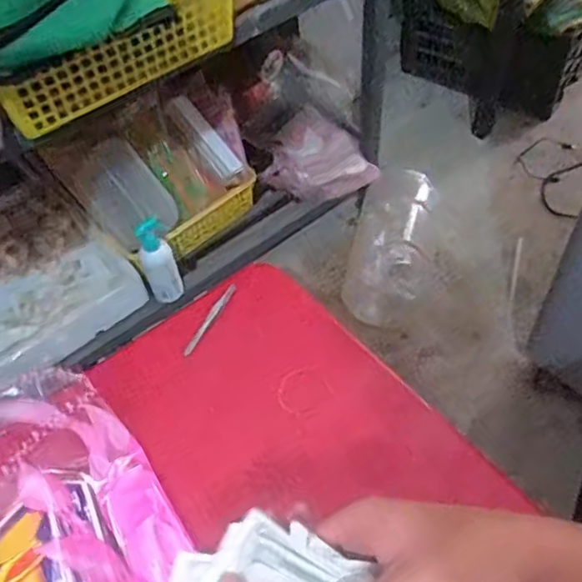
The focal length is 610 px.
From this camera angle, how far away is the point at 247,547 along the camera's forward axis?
34.9 cm

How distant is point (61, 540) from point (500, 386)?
2.799 ft

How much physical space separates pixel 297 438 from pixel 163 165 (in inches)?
26.71

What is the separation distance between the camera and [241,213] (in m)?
1.179

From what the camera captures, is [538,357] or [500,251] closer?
[538,357]

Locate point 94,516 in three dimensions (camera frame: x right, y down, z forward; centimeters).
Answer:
(-14.5, 16.6, 44.9)

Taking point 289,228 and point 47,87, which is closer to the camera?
point 47,87

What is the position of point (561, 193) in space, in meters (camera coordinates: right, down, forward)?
(0.597, -0.216, 1.344)

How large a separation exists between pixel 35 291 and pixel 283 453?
726 millimetres

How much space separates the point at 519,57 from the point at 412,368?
741 mm

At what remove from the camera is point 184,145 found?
3.727 feet

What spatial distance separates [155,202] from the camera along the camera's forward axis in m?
1.042

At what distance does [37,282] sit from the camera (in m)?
1.092

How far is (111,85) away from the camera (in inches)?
27.47

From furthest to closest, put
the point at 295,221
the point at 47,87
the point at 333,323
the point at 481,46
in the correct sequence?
the point at 481,46
the point at 295,221
the point at 47,87
the point at 333,323

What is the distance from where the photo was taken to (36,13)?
1.838 ft

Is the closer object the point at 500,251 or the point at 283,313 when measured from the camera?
the point at 283,313

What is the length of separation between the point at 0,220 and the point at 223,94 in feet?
1.573

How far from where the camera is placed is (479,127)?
144.7 centimetres

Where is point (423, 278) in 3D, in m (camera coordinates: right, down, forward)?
(0.248, -0.023, 1.145)

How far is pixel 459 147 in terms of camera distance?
4.850 feet

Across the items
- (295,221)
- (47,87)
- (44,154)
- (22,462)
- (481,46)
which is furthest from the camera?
(481,46)

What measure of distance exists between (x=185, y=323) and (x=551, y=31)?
113.5 cm
